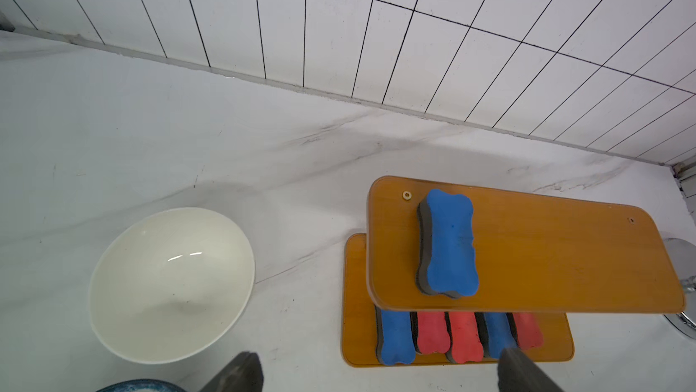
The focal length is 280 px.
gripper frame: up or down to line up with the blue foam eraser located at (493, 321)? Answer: down
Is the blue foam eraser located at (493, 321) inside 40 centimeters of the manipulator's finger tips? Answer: yep
